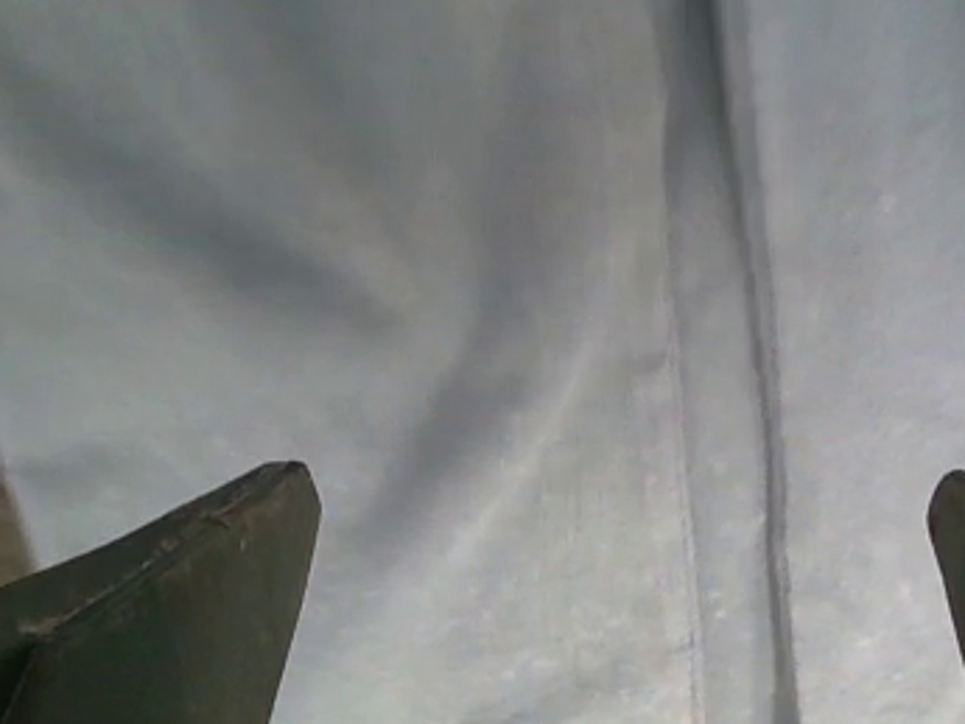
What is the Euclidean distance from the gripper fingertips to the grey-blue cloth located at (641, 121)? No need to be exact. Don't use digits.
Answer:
three inches
